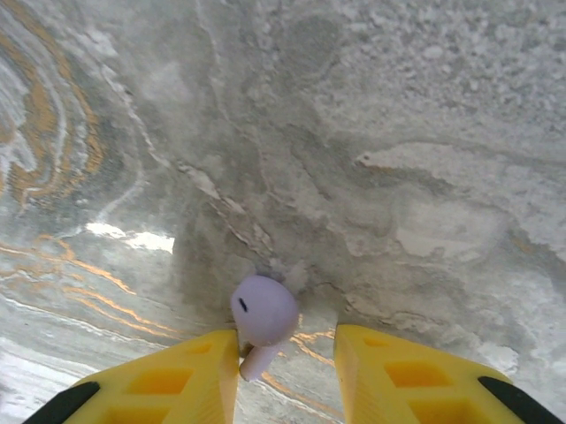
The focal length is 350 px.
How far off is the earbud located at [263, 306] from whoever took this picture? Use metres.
The depth of the earbud located at [263, 306] is 0.080 m.

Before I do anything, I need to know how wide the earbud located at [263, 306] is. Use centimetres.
The true width of the earbud located at [263, 306] is 1.5 cm.

